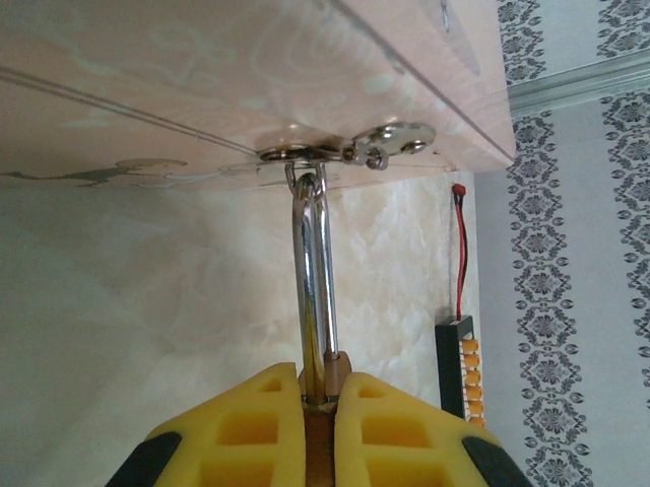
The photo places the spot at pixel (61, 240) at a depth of nine centimetres.
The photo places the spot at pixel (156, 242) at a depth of twelve centimetres.
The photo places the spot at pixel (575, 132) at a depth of fifty-nine centimetres.
